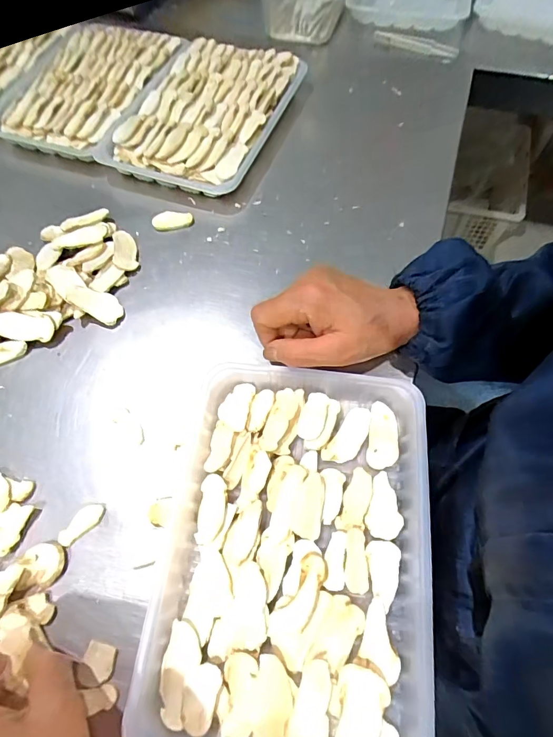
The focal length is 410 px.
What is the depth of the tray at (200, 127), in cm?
45.5
